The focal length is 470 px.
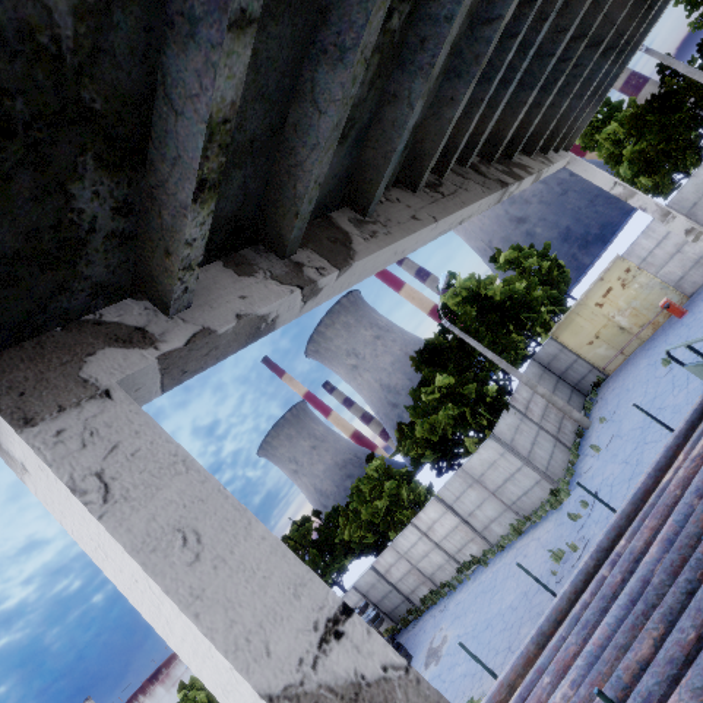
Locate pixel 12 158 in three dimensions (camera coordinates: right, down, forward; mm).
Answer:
(-1101, -630, 1481)

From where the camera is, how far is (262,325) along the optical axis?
2809mm

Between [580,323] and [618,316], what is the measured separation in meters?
1.90

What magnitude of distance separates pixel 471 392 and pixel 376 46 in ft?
77.3

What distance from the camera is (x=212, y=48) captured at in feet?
5.14

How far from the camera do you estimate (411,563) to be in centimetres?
2841

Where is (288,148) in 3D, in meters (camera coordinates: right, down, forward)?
(-0.37, -1.22, 2.71)

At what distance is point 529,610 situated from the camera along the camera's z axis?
1640cm

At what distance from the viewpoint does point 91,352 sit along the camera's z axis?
201cm

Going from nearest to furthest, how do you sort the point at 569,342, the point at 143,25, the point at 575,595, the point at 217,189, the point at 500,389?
the point at 143,25, the point at 217,189, the point at 575,595, the point at 500,389, the point at 569,342

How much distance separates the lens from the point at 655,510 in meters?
5.89

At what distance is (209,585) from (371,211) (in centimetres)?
330

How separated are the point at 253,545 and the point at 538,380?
27496mm

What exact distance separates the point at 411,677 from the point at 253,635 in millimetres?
548

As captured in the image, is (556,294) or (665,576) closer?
(665,576)

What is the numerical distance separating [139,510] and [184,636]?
424 millimetres

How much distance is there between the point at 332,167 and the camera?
3555mm

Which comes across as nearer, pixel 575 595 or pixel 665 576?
pixel 665 576

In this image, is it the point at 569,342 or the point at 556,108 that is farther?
the point at 569,342

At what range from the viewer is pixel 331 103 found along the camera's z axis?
2.46 metres

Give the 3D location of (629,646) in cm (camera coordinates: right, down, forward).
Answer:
(284, 300, 498)

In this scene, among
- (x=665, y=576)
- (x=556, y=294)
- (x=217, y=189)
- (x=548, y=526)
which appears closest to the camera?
(x=217, y=189)

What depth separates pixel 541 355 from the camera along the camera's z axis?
1102 inches
